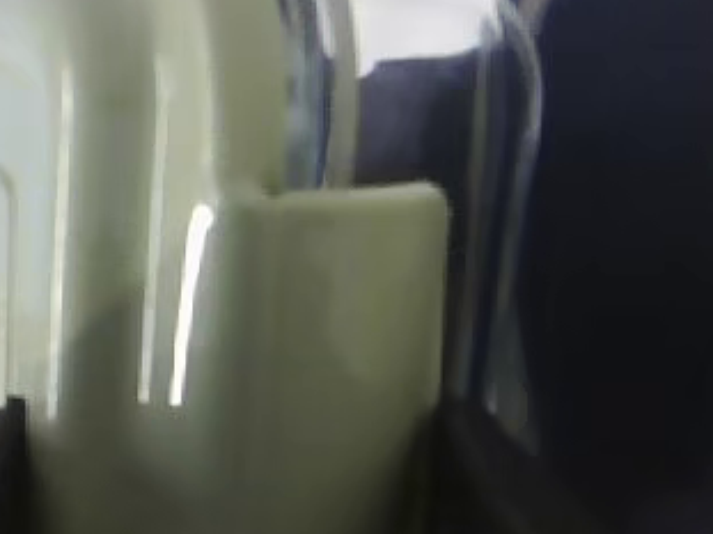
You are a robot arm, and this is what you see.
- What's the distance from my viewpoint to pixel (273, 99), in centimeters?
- Around 9.6 cm
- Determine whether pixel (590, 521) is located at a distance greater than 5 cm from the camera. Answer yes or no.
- Yes
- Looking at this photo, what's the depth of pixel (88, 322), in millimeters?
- Around 99 mm
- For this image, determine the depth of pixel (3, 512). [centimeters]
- Around 9.6 cm
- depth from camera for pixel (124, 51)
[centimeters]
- Around 9.7 cm
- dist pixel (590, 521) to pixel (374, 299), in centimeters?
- Around 2.5 cm
